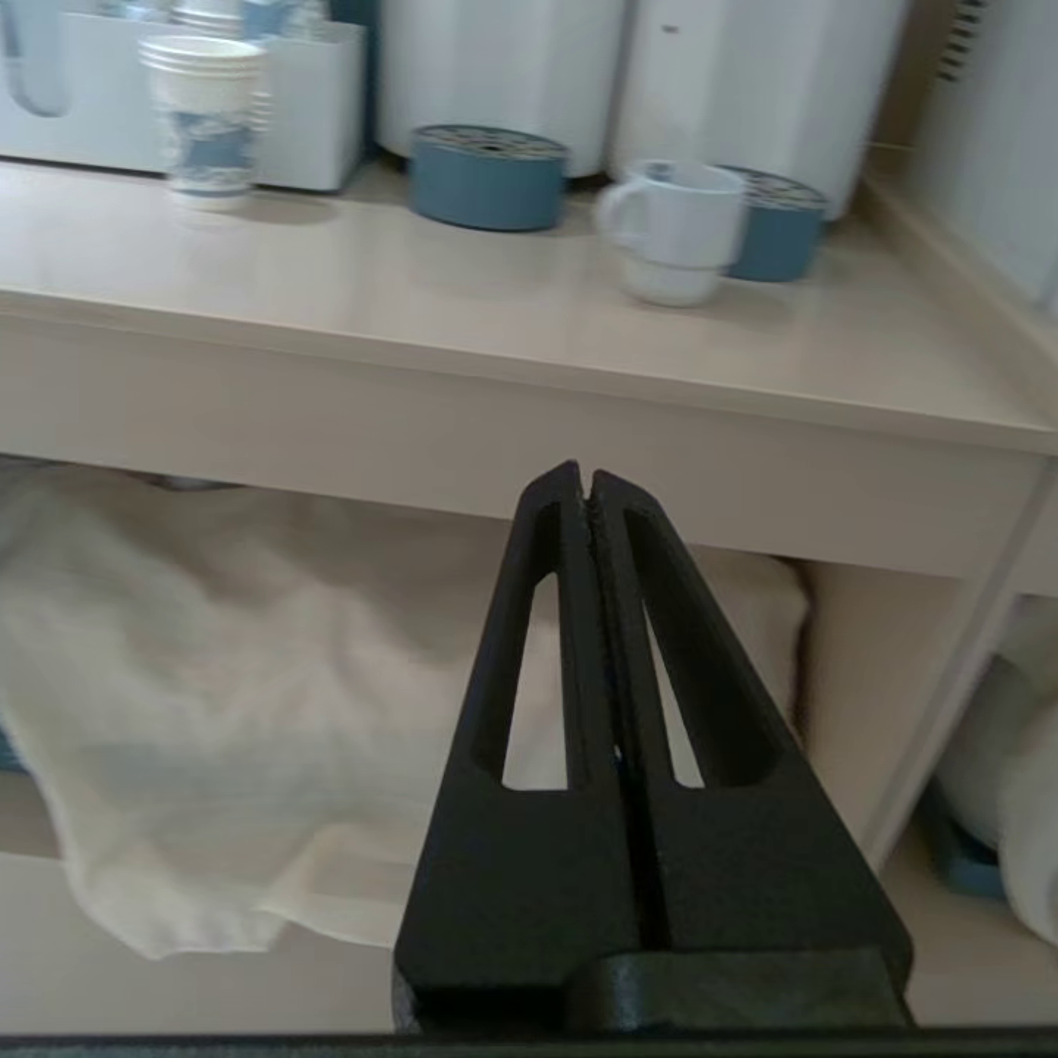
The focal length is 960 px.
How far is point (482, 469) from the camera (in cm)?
54.2
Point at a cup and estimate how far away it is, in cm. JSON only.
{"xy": [669, 215], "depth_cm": 55.5}
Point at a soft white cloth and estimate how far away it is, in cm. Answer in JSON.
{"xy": [225, 634], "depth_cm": 77.7}
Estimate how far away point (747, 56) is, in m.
0.685
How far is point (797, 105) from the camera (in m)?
0.697
